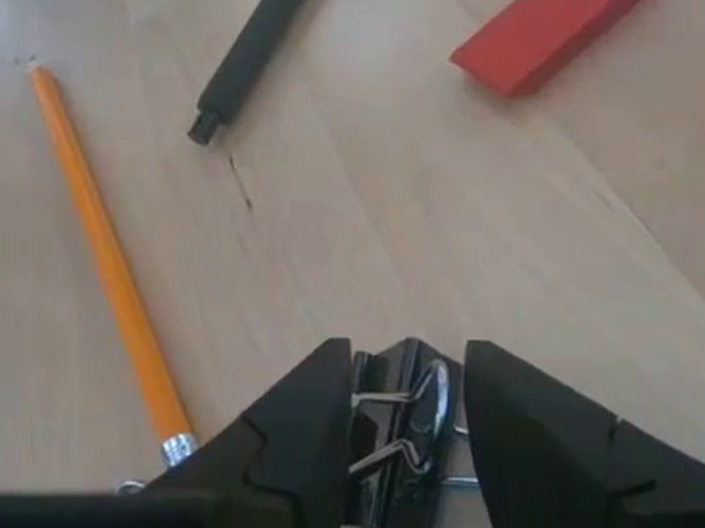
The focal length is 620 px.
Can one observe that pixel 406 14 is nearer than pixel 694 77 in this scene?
No

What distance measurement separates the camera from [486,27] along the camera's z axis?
0.152 metres

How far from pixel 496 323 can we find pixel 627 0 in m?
0.084

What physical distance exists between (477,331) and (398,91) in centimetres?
7.0

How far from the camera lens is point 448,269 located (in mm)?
132

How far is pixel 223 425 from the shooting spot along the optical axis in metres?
0.134

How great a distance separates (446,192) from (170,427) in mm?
79

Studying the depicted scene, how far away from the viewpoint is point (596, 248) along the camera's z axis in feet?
0.399

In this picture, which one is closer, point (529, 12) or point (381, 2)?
point (529, 12)

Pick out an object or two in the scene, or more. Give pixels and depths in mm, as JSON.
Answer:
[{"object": "black binder clip", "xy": [398, 442], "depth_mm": 110}]

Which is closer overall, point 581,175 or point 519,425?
point 519,425

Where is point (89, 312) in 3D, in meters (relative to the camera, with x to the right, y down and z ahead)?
(-0.069, 0.013, 0.165)

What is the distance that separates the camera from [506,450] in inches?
3.37

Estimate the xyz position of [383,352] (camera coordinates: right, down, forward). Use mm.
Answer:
(6, 17, 122)

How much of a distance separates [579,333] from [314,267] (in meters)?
0.060

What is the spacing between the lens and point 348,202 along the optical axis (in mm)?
150

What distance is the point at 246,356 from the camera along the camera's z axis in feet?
0.459

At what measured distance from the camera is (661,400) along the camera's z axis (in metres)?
0.105
